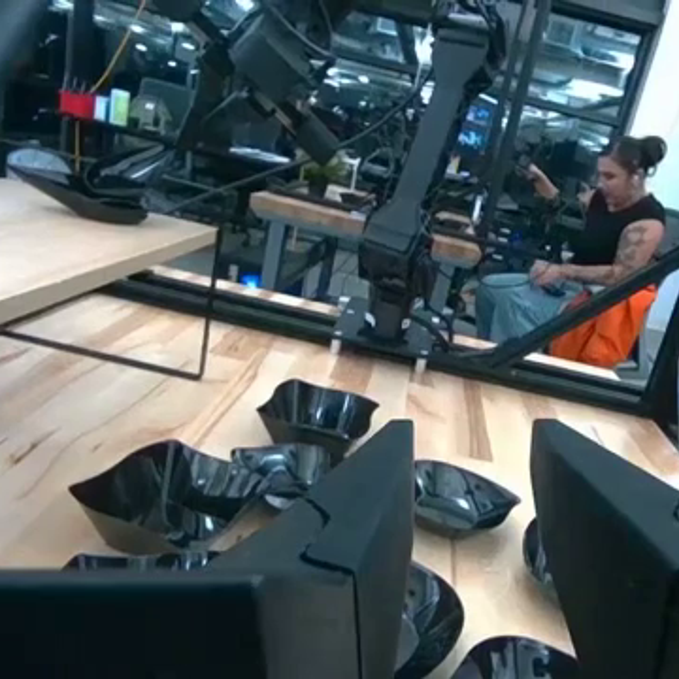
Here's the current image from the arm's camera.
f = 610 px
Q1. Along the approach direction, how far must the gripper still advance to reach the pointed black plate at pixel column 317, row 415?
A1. 36.6 centimetres.

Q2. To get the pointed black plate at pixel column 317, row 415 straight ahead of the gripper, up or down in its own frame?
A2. Down.

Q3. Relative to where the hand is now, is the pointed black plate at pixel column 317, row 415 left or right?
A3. Left.

